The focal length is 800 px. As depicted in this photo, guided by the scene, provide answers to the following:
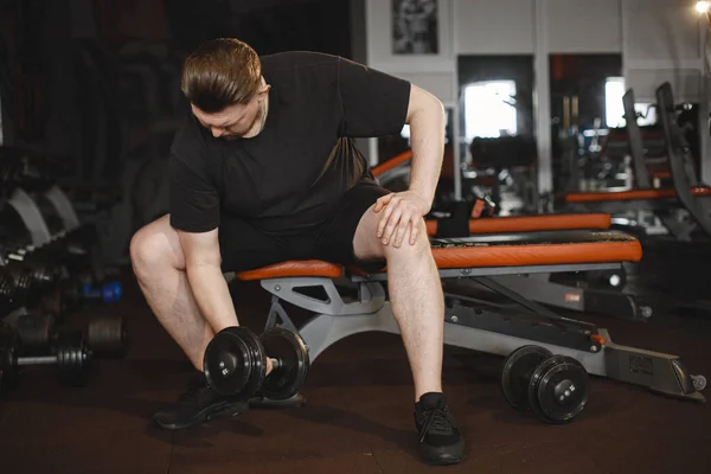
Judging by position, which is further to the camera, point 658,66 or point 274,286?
point 658,66

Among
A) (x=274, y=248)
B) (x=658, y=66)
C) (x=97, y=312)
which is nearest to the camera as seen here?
(x=274, y=248)

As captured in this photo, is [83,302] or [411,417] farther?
[83,302]

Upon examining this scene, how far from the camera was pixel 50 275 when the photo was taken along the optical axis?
9.24 ft

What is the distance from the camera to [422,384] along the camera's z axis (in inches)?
64.4

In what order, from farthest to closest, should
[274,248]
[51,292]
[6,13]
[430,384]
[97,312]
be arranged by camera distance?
[6,13] > [97,312] > [51,292] > [274,248] > [430,384]

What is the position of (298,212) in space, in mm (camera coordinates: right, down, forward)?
(-134, -57, 1861)

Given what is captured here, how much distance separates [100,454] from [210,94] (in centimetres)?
80

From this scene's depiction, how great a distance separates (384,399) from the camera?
80.0 inches

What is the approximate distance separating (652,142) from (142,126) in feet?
11.6

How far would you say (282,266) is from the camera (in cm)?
200

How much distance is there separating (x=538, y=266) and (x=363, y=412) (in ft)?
1.87

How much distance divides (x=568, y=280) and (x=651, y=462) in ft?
9.65

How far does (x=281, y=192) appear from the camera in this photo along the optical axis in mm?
1809

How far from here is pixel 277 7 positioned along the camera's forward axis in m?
5.92

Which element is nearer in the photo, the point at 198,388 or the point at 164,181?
the point at 198,388

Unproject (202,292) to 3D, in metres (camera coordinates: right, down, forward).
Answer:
(-0.34, 0.12, 1.80)

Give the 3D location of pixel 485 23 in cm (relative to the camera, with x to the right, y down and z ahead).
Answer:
(103, -171, 638)

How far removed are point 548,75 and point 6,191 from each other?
15.0 feet

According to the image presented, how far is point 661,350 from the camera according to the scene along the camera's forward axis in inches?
98.1

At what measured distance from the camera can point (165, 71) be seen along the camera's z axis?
18.8ft

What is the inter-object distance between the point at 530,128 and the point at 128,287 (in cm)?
351

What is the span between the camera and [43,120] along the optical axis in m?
5.51
